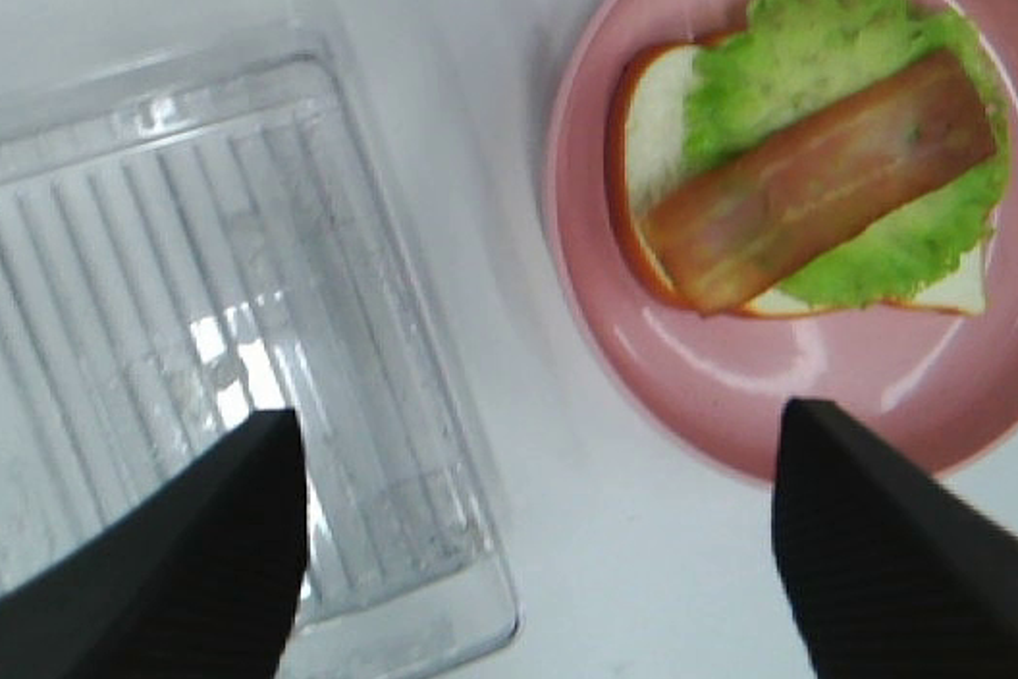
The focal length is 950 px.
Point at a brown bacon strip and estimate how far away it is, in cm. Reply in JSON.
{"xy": [749, 222], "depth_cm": 31.1}
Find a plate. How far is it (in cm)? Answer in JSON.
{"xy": [941, 382], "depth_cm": 35.4}
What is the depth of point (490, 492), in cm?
33.2
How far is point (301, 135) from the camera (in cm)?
31.9
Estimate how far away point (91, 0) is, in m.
0.307
